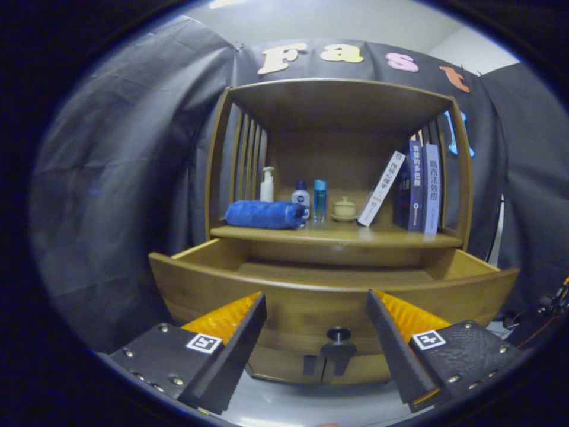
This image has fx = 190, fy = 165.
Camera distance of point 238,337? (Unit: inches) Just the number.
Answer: 3.2
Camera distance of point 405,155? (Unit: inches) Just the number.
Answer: 17.6
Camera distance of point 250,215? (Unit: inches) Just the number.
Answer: 16.5
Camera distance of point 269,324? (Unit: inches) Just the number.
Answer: 7.5
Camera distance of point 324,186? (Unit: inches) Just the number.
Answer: 23.4
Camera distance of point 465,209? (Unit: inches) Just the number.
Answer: 10.4
